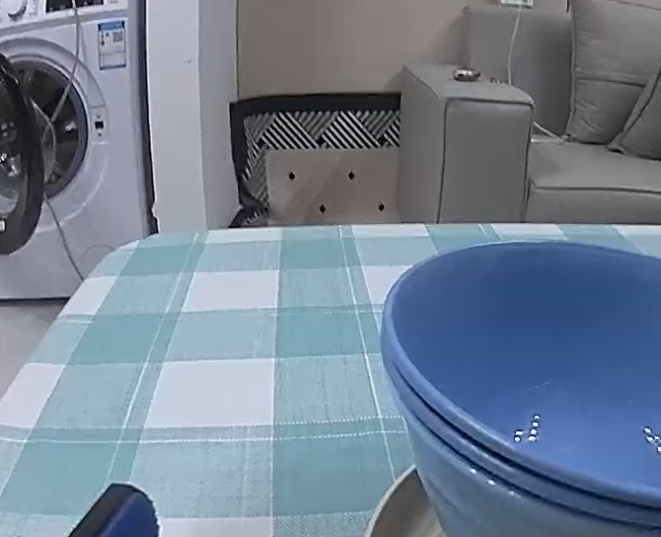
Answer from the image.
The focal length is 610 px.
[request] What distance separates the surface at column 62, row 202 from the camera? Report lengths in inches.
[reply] 54.6 inches.
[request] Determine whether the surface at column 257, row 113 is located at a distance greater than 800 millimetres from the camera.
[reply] Yes.
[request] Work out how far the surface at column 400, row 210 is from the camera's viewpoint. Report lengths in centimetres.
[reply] 187.0 centimetres.
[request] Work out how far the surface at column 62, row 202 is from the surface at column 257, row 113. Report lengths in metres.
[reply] 0.699 metres.
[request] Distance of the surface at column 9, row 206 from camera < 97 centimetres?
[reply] No.
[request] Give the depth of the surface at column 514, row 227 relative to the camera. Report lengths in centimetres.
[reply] 63.4 centimetres.
